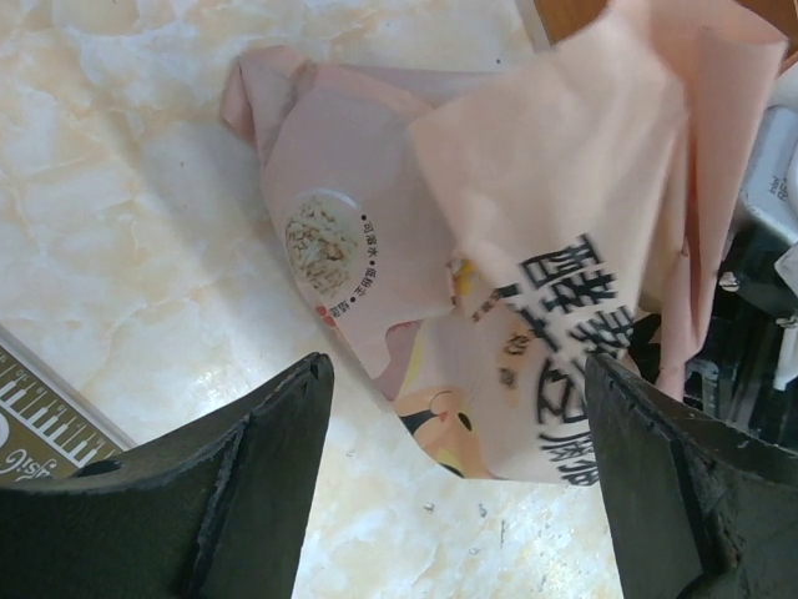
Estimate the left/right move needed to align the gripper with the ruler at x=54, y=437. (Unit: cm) left by 15.4
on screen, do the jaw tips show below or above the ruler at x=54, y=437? above
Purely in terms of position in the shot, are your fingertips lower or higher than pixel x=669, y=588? higher
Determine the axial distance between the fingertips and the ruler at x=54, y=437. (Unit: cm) 0.9
